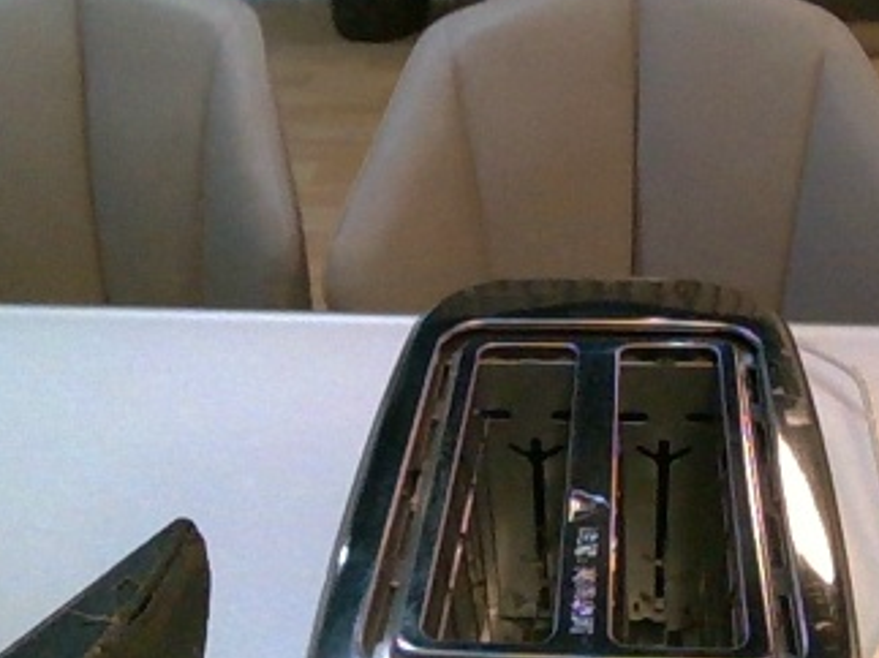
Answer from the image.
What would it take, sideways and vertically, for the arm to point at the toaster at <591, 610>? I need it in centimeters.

left 0 cm; down 15 cm

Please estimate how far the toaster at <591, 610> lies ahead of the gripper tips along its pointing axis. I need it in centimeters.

around 15 cm

